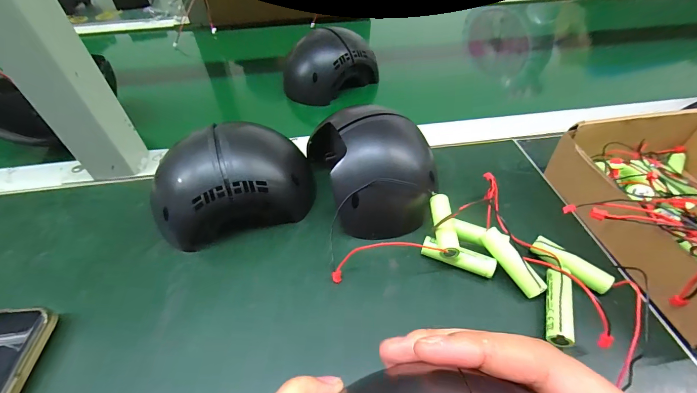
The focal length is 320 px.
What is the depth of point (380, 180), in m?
0.237
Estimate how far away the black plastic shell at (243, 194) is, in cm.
25.7
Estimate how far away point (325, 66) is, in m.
0.384
